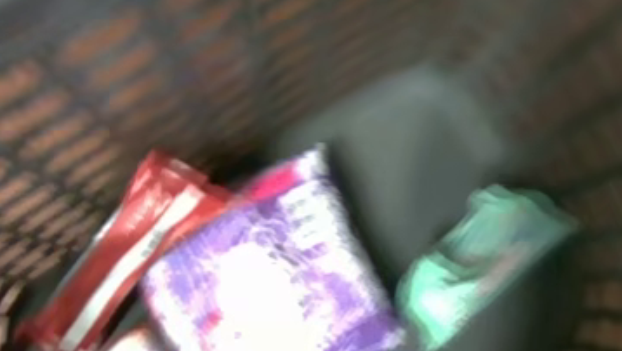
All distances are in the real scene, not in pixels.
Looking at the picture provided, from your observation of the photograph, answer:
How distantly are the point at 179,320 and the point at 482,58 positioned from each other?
0.254 meters

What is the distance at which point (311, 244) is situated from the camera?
12.83 inches

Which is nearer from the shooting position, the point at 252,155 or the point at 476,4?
the point at 476,4

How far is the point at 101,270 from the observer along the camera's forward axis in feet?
1.115

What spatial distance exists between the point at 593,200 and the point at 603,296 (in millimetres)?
67

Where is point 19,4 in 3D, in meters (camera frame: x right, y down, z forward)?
(-0.070, -0.041, 0.142)

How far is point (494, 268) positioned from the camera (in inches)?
14.00

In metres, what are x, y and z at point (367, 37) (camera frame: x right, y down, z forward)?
(0.032, -0.077, 0.323)

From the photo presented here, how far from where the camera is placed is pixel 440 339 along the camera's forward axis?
36.7cm

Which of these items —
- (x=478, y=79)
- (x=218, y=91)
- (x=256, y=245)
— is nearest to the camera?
(x=218, y=91)

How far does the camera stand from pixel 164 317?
0.321 meters

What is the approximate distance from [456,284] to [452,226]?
0.049 meters

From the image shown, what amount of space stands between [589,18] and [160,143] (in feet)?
0.744

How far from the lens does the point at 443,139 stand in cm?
40.8

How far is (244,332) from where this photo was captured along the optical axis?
12.43 inches

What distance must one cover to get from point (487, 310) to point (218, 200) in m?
0.205

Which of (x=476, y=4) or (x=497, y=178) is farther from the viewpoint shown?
(x=497, y=178)

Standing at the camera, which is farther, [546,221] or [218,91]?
[546,221]

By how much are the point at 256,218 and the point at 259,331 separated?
0.211 ft

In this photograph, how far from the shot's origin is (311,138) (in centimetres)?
40.0

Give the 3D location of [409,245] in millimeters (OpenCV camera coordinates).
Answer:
(69, 50, 391)

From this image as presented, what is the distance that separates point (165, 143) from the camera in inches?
11.33

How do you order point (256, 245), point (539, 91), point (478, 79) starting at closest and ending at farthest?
point (256, 245) → point (539, 91) → point (478, 79)
